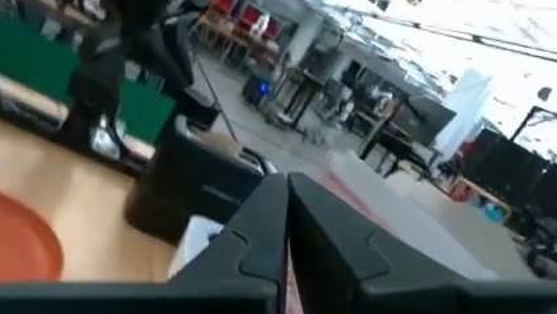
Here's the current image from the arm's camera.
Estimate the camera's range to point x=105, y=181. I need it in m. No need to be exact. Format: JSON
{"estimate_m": 0.71}
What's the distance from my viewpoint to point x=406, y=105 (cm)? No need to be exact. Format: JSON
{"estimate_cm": 367}
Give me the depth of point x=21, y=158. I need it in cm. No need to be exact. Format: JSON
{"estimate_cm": 63}
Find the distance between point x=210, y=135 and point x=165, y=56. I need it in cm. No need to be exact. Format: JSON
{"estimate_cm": 23}
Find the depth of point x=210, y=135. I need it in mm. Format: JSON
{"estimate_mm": 701}
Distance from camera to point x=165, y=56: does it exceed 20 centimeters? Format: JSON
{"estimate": true}
